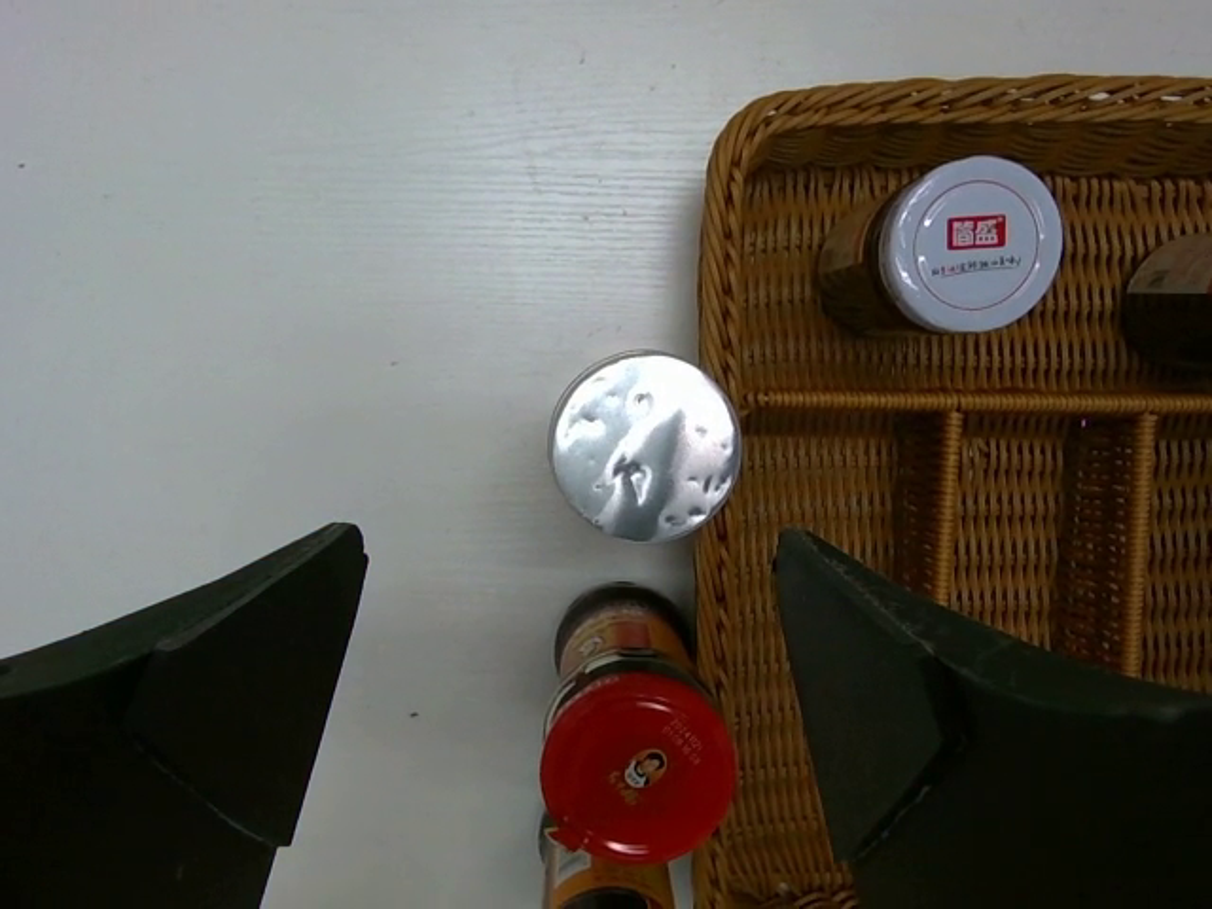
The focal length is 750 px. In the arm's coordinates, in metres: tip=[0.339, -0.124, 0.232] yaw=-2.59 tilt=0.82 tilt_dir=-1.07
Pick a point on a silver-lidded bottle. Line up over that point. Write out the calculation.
Silver-lidded bottle: pixel (642, 447)
Where the gripper would land: (563, 502)
Error right in the picture ≈ 0.023 m
Error up in the picture ≈ 0.016 m
Picture right, in the arm's axes = (cos(yaw), sin(yaw)) = (cos(-2.59), sin(-2.59)) = (-0.852, -0.524)
Picture up, in the arm's axes = (-sin(yaw), cos(yaw)) = (0.524, -0.852)
Move = error right × picture right + error up × picture up = 0.023 × (-0.852, -0.524) + 0.016 × (0.524, -0.852) = (-0.011, -0.026) m
Goal = tip + move = (0.339, -0.124) + (-0.011, -0.026) = (0.328, -0.150) m
Distance to move = √((-0.011)² + (-0.026)²) = 0.028 m
Lined up before the move (within 0.02 m)? 0.028 ≥ 0.02, so no
